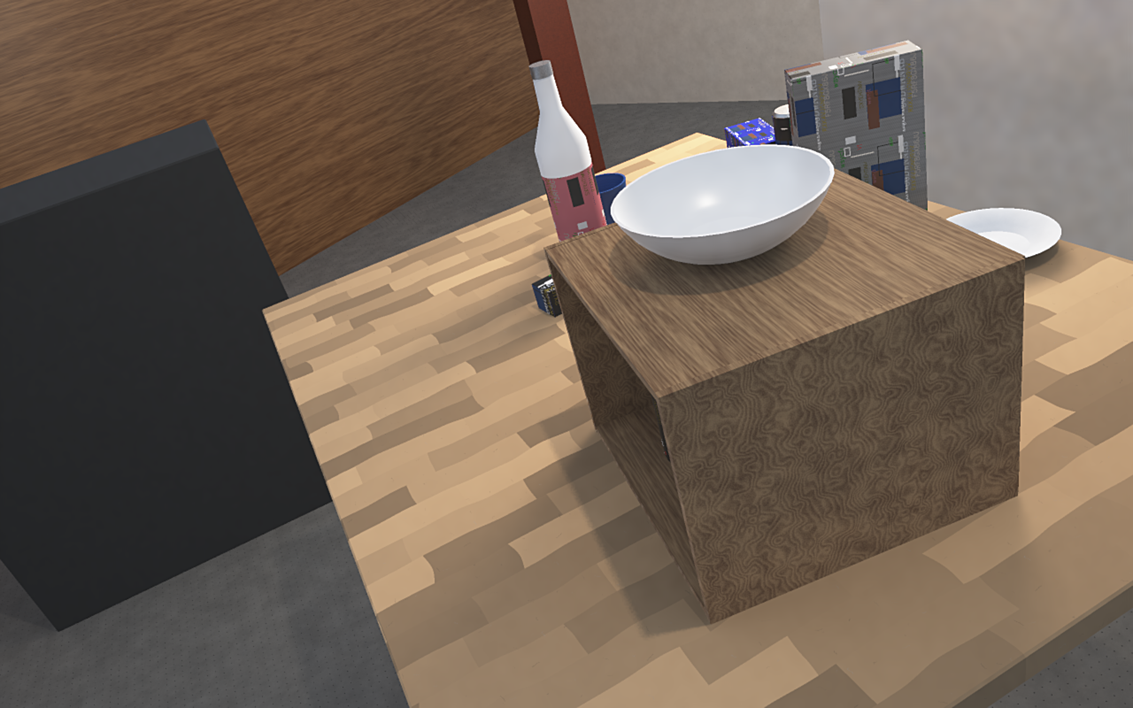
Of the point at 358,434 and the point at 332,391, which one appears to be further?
the point at 332,391

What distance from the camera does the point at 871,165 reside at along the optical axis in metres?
1.13

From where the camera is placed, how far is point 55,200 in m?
1.82

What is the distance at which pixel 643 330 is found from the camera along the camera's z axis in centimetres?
64.9

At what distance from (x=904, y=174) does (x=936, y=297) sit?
1.983ft

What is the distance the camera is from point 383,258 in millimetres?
3799

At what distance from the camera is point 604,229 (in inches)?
32.73

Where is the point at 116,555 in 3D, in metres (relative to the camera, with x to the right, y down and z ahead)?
(-1.121, 0.502, 2.133)

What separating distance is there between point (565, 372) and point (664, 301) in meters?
0.39

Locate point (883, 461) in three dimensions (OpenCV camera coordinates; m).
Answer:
(0.242, 0.082, 0.653)

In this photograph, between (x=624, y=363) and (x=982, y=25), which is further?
(x=982, y=25)

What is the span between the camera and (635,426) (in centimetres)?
91.4

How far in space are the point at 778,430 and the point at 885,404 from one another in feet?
0.28

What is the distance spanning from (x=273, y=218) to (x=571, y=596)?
3.50 m

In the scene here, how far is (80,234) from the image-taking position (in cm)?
183.2

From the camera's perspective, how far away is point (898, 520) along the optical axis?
687 millimetres

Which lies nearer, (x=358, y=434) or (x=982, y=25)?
(x=358, y=434)
